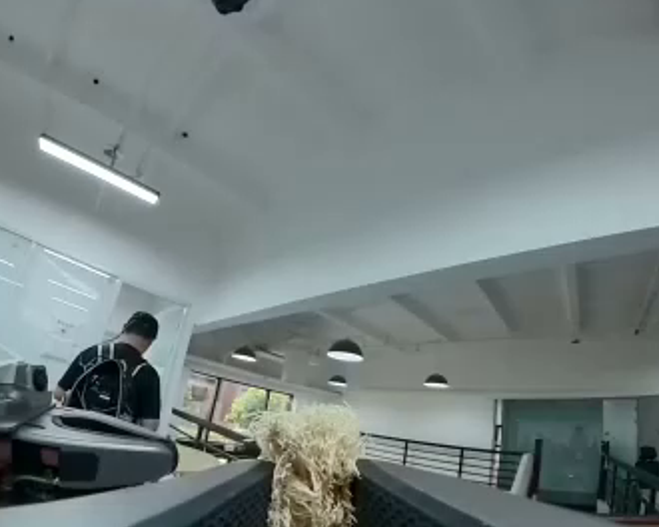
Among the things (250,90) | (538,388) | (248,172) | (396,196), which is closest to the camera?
(396,196)

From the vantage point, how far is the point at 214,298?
3.79 metres

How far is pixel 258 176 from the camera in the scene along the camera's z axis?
11.388 feet

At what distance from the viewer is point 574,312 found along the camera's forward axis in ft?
14.64

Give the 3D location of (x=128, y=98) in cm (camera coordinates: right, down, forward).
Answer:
(-200.9, -176.4, 264.6)

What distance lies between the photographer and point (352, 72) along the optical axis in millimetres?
2410

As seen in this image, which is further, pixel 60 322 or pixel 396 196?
pixel 60 322

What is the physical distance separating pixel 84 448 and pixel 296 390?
7.41m

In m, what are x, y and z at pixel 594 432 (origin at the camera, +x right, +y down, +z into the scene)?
(5.619, 3.255, 4.463)

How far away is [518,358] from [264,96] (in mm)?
6845

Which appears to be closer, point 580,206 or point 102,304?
point 580,206

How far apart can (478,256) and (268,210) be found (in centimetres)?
274.9

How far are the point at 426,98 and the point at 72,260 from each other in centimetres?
404.9

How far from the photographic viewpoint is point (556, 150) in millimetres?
1483

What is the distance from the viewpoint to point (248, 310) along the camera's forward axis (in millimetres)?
2991

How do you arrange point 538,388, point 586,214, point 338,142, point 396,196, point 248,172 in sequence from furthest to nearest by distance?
point 538,388 → point 248,172 → point 338,142 → point 396,196 → point 586,214

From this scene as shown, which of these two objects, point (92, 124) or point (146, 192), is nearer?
point (146, 192)

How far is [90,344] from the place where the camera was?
2.81m

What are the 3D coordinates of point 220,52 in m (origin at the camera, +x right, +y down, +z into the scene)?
(-0.909, -1.848, 2.335)

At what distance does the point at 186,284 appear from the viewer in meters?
3.78

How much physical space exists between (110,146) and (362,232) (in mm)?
2131

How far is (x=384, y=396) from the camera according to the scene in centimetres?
750.7

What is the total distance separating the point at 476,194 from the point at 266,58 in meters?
2.02
